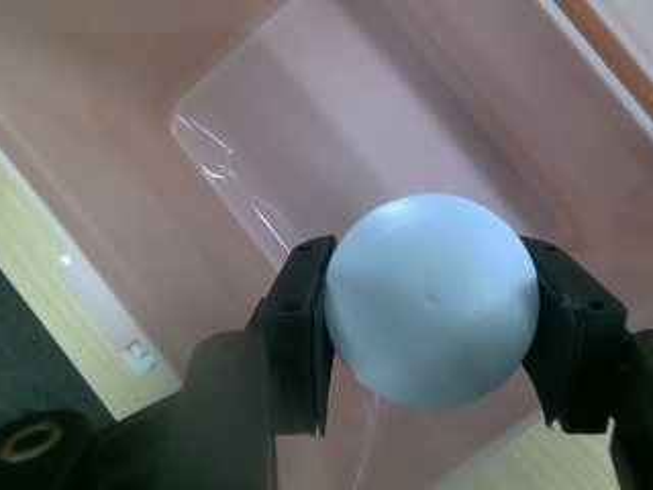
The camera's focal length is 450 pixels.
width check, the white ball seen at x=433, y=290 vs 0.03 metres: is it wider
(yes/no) yes
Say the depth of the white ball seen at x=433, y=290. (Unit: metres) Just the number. 0.083
